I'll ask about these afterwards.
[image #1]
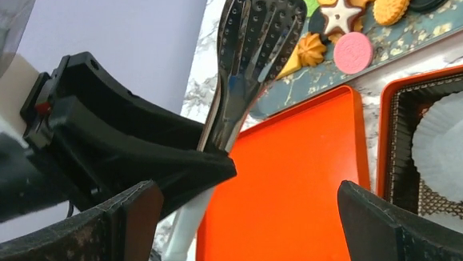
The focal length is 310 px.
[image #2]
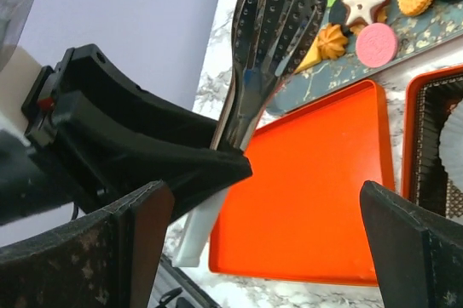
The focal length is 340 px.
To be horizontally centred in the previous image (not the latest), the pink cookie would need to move left.
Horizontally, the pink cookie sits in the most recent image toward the right.
